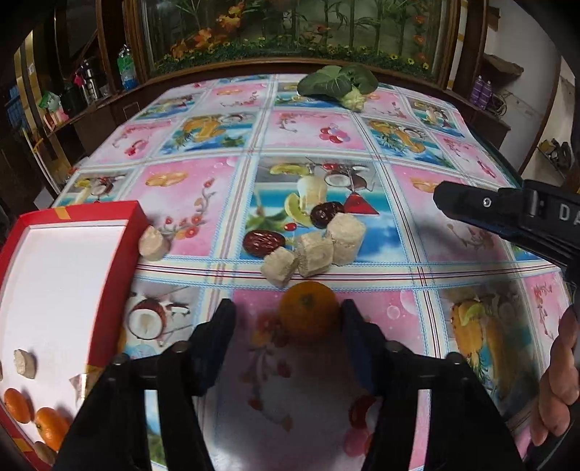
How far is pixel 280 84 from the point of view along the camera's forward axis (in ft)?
1.245

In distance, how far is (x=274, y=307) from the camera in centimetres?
13.2

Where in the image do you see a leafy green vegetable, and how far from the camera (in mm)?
(336, 84), 301 mm

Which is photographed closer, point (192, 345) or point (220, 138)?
point (192, 345)

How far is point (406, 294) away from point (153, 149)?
34.0 centimetres

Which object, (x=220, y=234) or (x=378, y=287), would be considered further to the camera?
(x=220, y=234)

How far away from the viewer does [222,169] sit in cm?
21.2

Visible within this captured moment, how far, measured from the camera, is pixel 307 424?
3.54 inches

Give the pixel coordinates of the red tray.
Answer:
[21,225]

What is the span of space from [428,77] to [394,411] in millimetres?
1520

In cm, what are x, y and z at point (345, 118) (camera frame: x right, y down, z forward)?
(8.9, -19.6, 29.9)

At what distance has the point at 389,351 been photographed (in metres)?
0.072

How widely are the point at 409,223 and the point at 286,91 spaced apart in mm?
362

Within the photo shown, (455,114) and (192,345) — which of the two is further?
(455,114)

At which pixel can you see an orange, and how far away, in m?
[308,311], 0.104 m

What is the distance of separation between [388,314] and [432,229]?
9.8 cm

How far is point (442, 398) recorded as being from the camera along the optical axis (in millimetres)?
50

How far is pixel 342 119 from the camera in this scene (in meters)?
0.295

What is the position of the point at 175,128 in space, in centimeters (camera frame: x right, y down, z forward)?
(-17.7, -18.6, 28.8)

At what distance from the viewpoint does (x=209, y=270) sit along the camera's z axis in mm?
146
